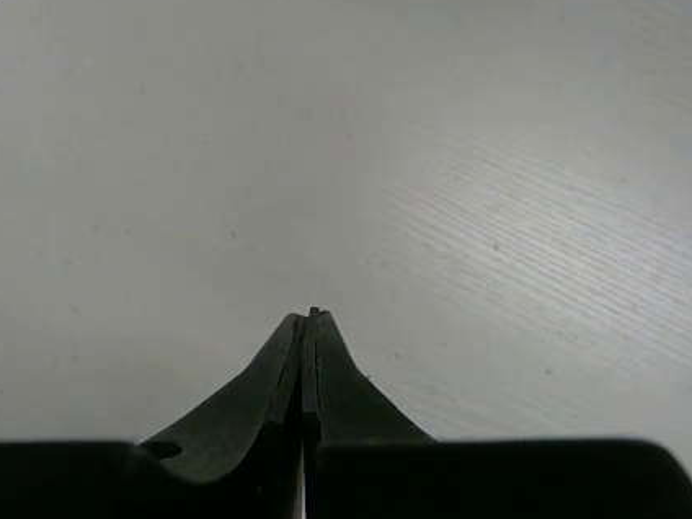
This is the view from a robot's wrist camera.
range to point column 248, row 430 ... 82mm
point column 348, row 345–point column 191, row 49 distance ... 151mm
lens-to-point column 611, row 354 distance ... 274mm
